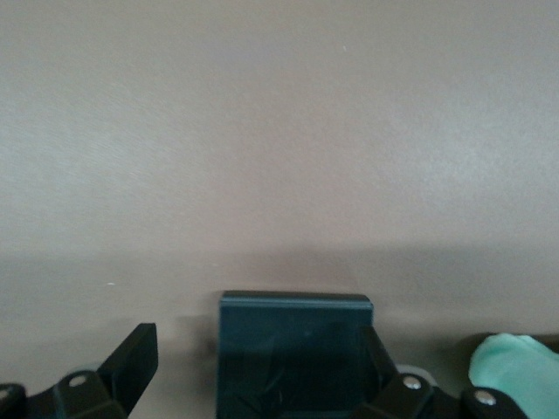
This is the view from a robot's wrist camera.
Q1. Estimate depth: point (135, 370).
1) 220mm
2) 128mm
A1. 2) 128mm

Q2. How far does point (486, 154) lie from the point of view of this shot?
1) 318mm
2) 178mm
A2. 2) 178mm

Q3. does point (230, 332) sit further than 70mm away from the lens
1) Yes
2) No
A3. 1) Yes

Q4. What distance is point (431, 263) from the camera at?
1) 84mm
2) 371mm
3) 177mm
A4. 3) 177mm

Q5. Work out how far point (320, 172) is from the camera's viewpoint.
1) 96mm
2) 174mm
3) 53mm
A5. 2) 174mm

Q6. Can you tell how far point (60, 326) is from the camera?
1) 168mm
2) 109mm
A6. 1) 168mm

